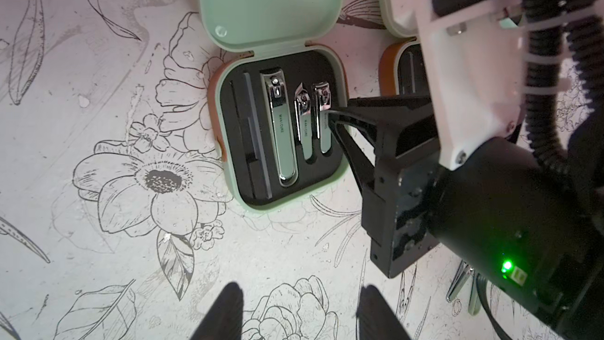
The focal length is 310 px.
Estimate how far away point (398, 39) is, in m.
0.304
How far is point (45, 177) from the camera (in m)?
0.181
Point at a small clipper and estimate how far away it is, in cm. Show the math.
Pixel: (273, 78)
Edge pixels: (271, 71), (291, 185)
Size in the image = √((291 - 271)² + (185 - 71)²) = 116 px
Real size ≈ 8.4 cm
Depth = focal length · real size / size in the image = 310 · 8.4 / 116 = 22.4 cm
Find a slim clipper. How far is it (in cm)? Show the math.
Pixel: (319, 88)
Edge pixels: (321, 82), (326, 152)
Size in the image = √((326 - 321)² + (152 - 82)²) = 70 px
Real size ≈ 5.5 cm
Depth = focal length · real size / size in the image = 310 · 5.5 / 70 = 24.4 cm
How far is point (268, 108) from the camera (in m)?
0.230
